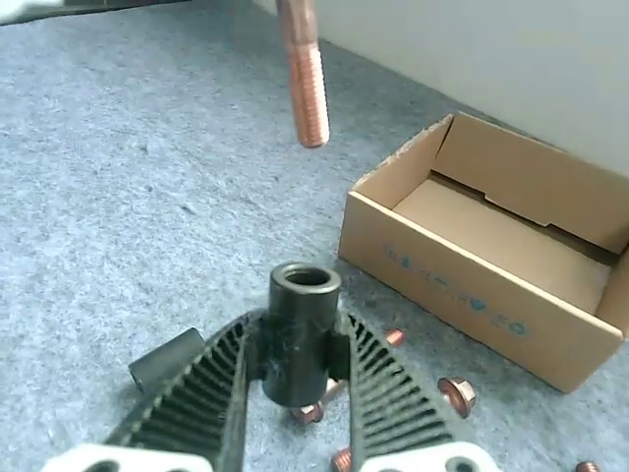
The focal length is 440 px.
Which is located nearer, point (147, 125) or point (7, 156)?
point (7, 156)

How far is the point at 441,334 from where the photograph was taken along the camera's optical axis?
252 millimetres

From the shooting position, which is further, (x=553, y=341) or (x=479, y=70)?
(x=479, y=70)

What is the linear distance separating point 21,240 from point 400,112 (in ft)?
1.134

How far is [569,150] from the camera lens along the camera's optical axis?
1.422 ft

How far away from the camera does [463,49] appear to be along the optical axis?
467 millimetres

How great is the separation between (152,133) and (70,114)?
77mm

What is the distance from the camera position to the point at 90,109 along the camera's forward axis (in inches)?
15.50

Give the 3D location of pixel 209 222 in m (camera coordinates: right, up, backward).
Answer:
(-0.079, 0.009, -0.301)

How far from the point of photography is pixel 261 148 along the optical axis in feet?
1.239

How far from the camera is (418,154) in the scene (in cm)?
32.5

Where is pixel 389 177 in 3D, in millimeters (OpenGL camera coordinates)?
(43, 40, -298)

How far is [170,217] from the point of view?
301mm

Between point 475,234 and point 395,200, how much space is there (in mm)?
62

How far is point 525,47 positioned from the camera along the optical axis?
423 millimetres

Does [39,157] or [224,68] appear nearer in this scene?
[39,157]

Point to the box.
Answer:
(491, 256)

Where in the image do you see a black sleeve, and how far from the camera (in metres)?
(304, 330), 0.107 metres

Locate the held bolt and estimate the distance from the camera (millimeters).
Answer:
[304, 83], 118 millimeters

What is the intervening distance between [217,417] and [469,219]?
28.0cm
